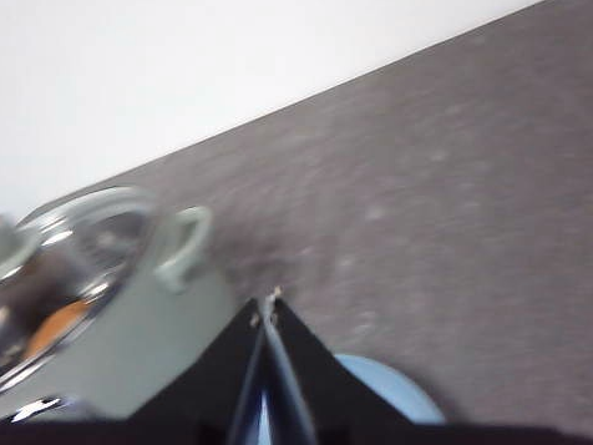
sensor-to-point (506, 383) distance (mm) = 338
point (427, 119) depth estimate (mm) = 608
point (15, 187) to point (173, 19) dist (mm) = 509
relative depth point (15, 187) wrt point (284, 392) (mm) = 966
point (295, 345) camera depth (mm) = 105
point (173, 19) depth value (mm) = 789
